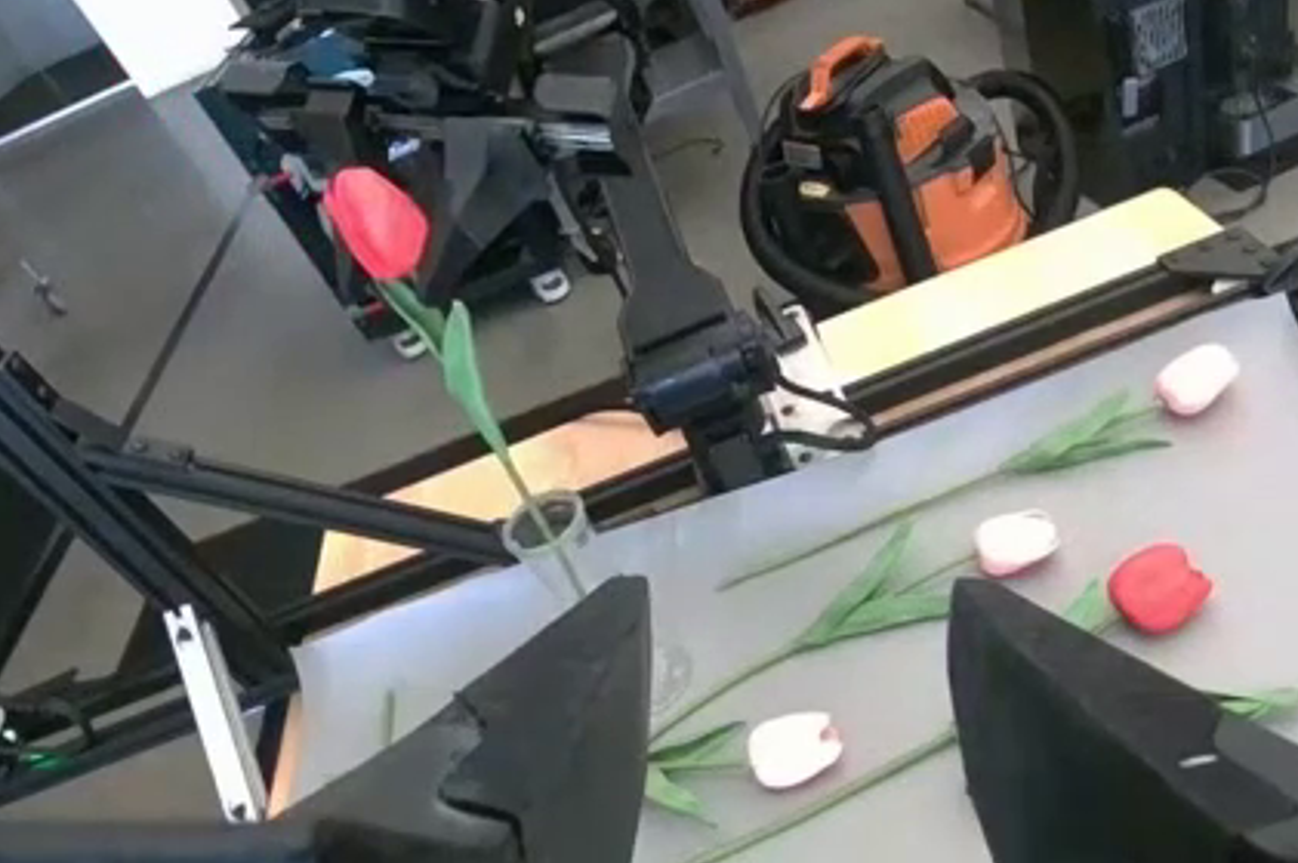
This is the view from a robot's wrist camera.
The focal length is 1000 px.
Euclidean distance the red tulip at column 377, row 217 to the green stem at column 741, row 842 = 13.5in.
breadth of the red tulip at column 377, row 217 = 1.3in.
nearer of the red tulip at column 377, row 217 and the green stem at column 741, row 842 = The red tulip.
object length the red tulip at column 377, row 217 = 2.0in.
